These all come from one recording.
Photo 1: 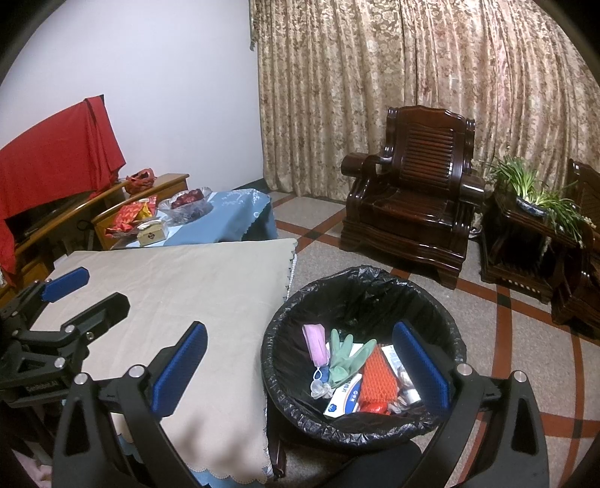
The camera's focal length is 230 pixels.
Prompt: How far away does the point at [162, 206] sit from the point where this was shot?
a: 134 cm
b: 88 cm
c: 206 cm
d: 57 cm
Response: b

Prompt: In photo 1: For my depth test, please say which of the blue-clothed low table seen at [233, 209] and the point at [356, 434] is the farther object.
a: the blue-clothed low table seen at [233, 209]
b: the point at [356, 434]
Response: a

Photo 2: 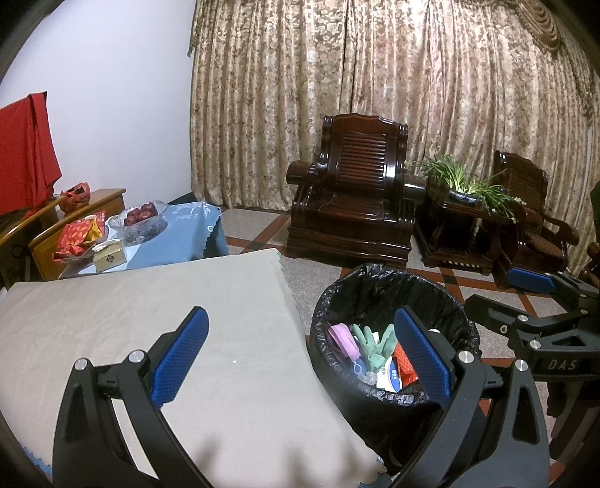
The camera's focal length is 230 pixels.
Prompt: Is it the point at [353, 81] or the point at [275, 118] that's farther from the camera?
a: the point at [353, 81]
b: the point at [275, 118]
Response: b

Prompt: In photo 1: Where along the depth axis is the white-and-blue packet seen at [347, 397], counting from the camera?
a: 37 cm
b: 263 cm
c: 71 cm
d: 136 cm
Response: a

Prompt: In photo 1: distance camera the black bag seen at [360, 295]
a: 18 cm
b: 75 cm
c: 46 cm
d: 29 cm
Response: c

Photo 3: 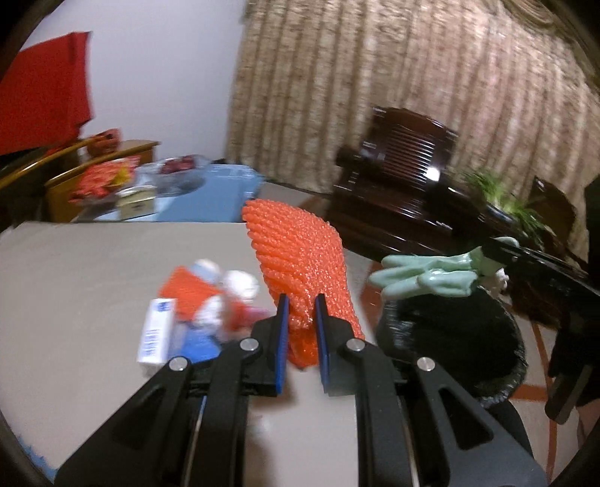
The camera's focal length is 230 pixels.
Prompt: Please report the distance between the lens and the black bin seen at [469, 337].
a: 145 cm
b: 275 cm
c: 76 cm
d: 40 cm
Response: d

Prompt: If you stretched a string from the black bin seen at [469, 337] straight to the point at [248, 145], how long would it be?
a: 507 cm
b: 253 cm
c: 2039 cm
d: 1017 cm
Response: b

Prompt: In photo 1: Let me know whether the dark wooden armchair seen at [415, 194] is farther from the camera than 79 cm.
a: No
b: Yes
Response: b

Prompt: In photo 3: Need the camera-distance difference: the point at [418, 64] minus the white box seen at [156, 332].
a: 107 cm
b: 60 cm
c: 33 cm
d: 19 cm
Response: a

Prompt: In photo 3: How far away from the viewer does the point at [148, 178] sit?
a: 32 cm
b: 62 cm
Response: b

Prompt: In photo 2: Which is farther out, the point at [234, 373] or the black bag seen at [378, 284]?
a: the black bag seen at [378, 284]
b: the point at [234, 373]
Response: a

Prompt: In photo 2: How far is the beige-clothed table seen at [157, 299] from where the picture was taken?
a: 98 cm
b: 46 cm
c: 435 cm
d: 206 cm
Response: b

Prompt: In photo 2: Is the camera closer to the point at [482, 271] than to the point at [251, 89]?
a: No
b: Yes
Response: b

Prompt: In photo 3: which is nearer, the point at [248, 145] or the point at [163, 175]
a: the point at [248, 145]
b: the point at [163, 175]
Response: b

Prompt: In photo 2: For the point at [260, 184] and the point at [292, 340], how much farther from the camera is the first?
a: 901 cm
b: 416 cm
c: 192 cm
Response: c

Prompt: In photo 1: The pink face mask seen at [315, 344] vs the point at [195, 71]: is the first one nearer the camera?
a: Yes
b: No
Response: a

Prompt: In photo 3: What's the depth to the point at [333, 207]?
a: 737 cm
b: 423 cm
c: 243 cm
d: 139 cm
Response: d

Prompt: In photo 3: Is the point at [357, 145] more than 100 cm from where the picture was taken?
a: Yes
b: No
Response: a

